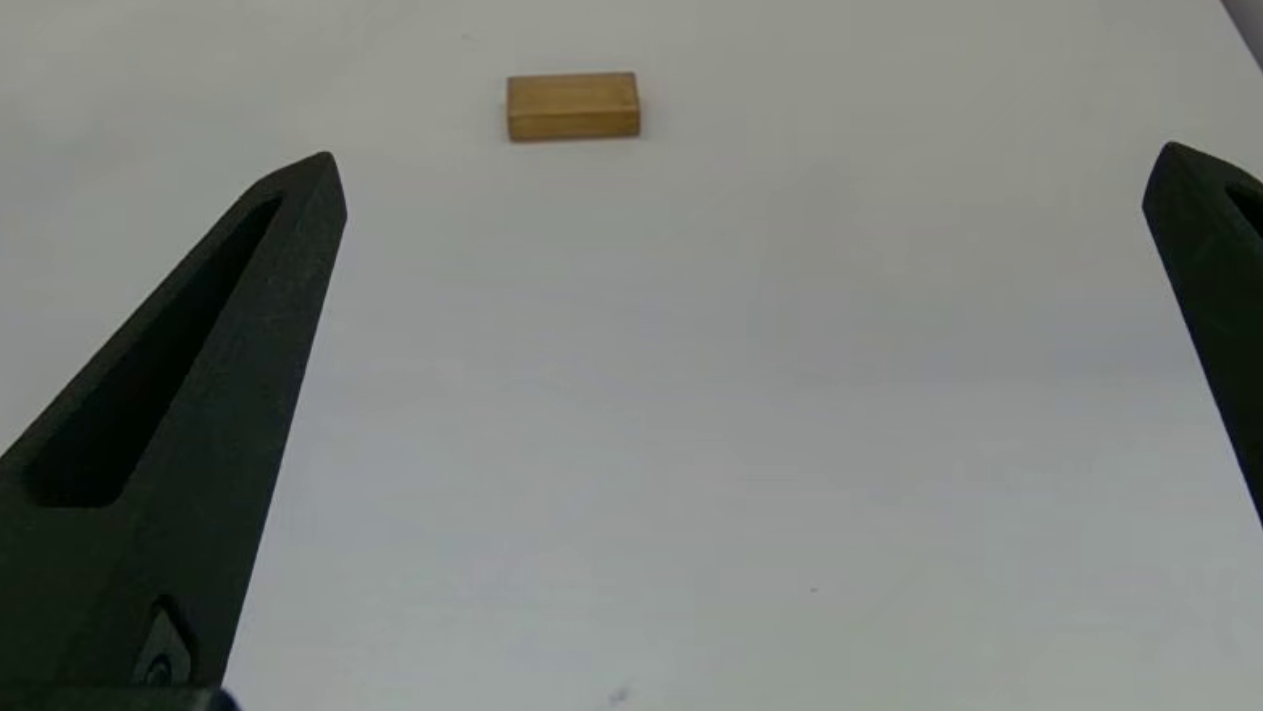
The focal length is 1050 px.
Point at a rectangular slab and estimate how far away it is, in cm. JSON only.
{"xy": [575, 105], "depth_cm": 45.0}
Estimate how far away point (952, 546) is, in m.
0.318
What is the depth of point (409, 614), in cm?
30.1
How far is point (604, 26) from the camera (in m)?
0.518
